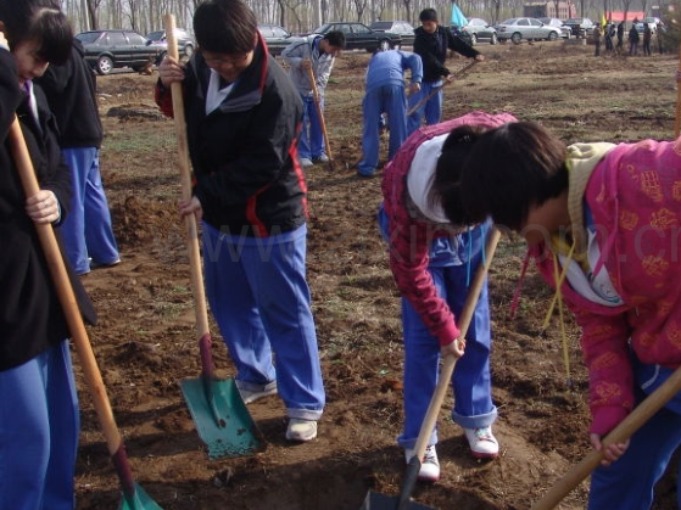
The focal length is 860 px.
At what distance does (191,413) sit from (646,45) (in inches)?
1196

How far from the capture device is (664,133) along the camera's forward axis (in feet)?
37.1

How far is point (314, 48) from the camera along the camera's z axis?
1073cm

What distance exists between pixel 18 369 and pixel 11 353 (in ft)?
0.20

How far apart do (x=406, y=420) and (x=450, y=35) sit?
26.1ft

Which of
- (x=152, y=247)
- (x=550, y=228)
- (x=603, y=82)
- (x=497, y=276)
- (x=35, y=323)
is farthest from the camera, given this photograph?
(x=603, y=82)

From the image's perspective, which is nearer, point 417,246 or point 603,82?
point 417,246

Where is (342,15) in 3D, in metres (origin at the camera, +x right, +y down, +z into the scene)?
(0.21, -16.16, 58.19)

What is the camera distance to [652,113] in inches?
520

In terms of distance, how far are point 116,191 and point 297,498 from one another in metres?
6.66

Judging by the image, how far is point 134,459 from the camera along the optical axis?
384 cm

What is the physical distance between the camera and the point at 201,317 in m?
3.74

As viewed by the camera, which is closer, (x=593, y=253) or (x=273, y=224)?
(x=593, y=253)

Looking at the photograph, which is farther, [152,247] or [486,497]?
[152,247]

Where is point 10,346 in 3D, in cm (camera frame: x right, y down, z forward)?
(-96, 27, 262)

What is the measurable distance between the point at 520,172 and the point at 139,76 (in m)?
24.3

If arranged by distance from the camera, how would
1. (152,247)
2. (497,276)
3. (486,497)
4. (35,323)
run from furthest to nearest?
1. (152,247)
2. (497,276)
3. (486,497)
4. (35,323)

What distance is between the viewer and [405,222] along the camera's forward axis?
283cm

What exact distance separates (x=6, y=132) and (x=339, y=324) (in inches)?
121

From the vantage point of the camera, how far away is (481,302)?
11.1 ft

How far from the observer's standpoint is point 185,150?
371 centimetres

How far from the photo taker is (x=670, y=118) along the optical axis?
41.5ft

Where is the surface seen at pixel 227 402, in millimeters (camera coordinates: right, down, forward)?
(-485, 638, 3773)
